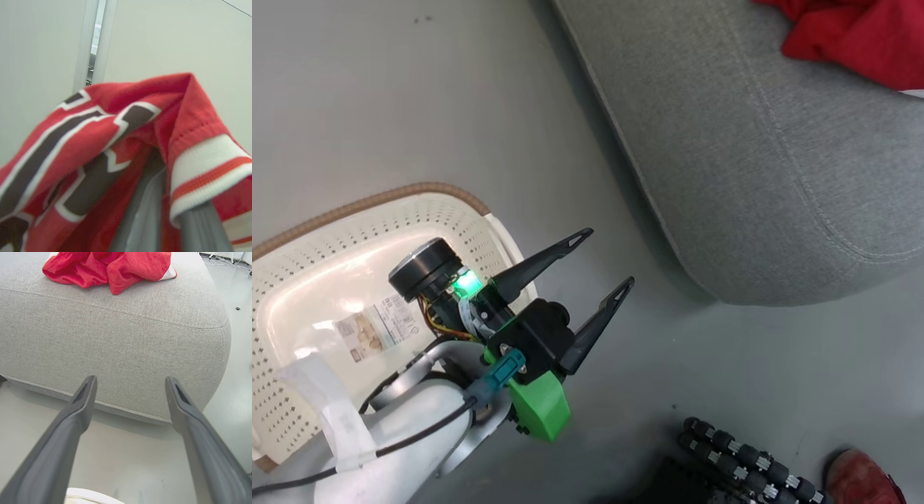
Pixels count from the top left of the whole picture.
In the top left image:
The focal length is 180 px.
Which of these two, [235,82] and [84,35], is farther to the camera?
[235,82]

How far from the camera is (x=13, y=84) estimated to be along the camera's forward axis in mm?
588

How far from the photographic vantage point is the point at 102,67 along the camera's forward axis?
62.4cm

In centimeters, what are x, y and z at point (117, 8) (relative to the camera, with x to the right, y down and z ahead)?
(-2.8, -38.4, 60.3)

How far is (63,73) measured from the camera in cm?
60.7

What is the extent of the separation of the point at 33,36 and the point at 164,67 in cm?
41.2

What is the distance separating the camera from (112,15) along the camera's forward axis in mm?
605

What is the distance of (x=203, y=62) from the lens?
26.87 inches

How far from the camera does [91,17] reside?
0.60 metres

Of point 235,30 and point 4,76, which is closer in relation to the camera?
point 4,76

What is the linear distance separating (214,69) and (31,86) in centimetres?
65.5

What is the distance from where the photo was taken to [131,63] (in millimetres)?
634

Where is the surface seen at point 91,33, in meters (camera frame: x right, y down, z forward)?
(-0.107, -0.294, 0.605)

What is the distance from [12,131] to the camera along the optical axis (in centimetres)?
60.4

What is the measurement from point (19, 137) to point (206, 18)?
0.78m

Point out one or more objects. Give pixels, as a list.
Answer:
- jersey (75, 158)

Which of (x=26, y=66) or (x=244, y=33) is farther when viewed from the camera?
(x=244, y=33)

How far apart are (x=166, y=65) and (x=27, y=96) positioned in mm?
458
